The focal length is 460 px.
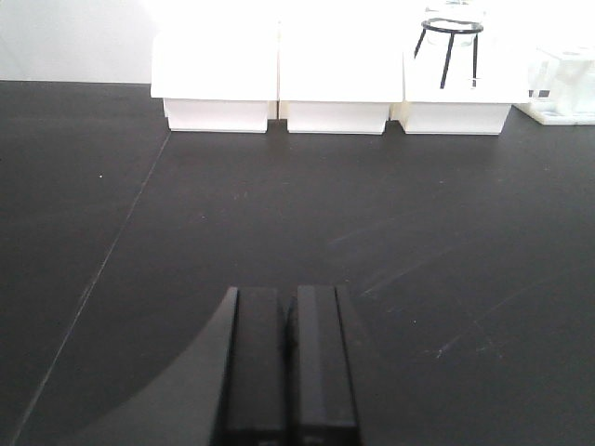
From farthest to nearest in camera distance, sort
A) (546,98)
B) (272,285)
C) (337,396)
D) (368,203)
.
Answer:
(546,98) > (368,203) > (272,285) > (337,396)

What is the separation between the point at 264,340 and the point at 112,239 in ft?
1.132

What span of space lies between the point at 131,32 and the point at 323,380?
0.771 metres

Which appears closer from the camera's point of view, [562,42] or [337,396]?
[337,396]

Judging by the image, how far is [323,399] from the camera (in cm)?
7.5

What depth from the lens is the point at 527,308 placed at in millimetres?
342

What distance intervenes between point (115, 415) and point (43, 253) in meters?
0.363

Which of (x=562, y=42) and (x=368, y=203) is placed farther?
(x=562, y=42)

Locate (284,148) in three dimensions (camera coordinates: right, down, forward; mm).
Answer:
(-2, -68, 579)

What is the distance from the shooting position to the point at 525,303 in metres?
0.346

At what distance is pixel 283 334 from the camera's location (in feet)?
0.308

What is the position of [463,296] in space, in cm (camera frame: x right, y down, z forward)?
(13.5, 7.2, 35.1)

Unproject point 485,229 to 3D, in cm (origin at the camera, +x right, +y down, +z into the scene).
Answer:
(18.6, 2.6, 43.0)

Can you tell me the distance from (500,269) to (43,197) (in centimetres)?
43.0

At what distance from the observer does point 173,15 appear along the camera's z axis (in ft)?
2.391

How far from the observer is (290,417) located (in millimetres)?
74

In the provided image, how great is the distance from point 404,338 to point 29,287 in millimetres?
277

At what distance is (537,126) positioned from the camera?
0.655 m

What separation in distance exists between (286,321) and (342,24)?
57.2 cm

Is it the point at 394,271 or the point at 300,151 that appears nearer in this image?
the point at 394,271

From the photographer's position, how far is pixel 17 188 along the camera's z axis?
474mm

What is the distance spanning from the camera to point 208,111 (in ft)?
1.965

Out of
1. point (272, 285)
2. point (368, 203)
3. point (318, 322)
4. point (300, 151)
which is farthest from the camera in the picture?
point (300, 151)
